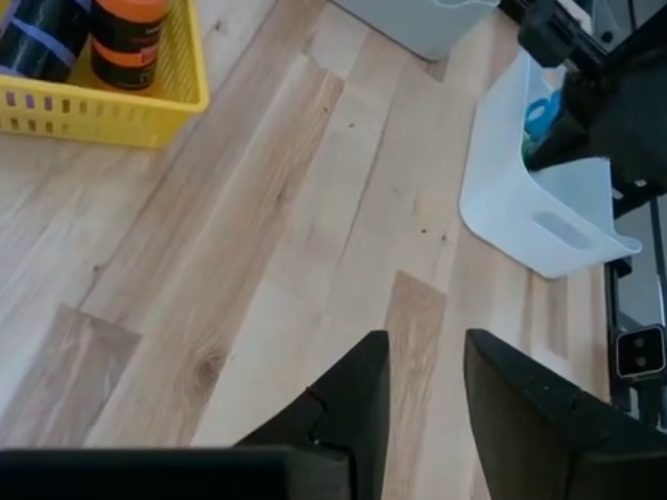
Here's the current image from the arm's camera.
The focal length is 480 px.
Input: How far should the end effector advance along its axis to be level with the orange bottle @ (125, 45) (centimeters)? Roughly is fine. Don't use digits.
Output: Eighteen centimetres
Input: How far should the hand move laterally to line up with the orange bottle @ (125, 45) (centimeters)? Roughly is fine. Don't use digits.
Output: Fifteen centimetres to the left
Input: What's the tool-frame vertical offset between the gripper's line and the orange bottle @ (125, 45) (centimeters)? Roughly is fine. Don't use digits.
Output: Eight centimetres up
